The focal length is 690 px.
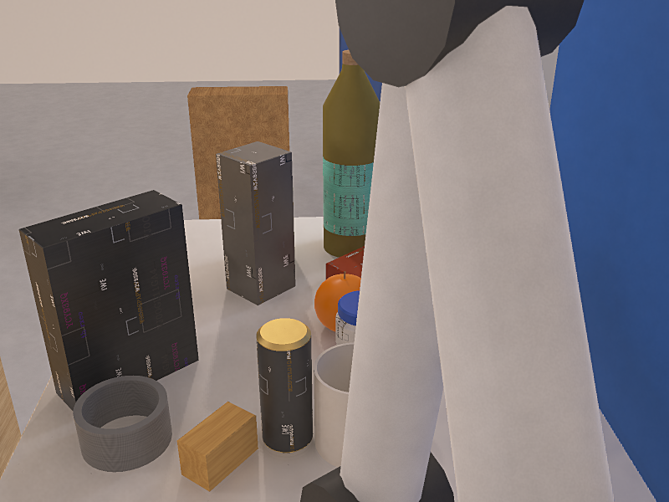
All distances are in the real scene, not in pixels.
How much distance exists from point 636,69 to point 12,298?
2128 millimetres

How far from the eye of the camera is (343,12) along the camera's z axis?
247mm

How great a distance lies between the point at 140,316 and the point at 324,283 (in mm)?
239

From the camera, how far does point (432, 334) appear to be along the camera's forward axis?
0.982 ft

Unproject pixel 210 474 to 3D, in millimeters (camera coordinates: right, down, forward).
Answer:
(-117, 211, 648)

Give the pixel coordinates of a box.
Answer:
[113, 292]

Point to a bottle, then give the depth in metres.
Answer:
[348, 157], 1.008 metres

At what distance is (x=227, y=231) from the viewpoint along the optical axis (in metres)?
0.947

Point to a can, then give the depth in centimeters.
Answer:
(285,384), 65.7 centimeters

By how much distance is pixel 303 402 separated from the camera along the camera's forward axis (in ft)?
2.220

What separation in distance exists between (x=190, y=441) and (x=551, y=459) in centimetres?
51.4

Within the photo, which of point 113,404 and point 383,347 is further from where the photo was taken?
point 113,404

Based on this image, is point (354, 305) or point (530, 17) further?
point (354, 305)

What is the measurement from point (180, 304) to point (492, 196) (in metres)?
0.633

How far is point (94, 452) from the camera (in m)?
0.670

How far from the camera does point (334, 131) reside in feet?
3.279

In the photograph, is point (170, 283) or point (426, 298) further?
point (170, 283)

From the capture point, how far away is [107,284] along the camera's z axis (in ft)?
2.350

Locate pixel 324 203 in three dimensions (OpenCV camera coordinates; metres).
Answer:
(-0.015, -0.074, 1.072)

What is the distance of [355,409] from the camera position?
1.105 feet
